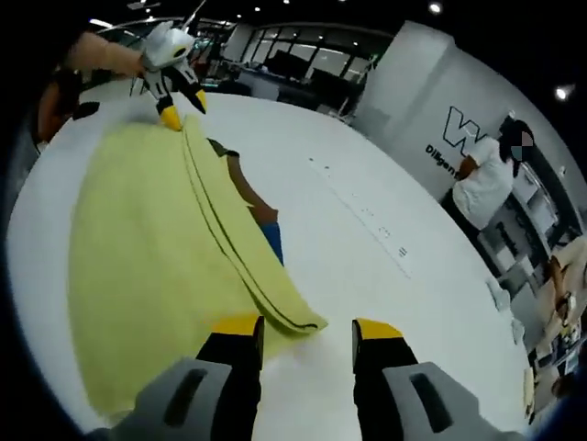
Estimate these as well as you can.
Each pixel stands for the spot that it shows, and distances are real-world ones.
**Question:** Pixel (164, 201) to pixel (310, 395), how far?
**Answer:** Roughly 8.0 inches.

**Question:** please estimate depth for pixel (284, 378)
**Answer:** Roughly 4.0 inches.

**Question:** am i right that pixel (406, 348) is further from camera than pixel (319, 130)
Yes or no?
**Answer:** No.

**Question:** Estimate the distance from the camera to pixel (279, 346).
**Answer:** Roughly 4.6 inches.

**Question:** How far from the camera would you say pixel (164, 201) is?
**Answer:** Roughly 5.9 inches.

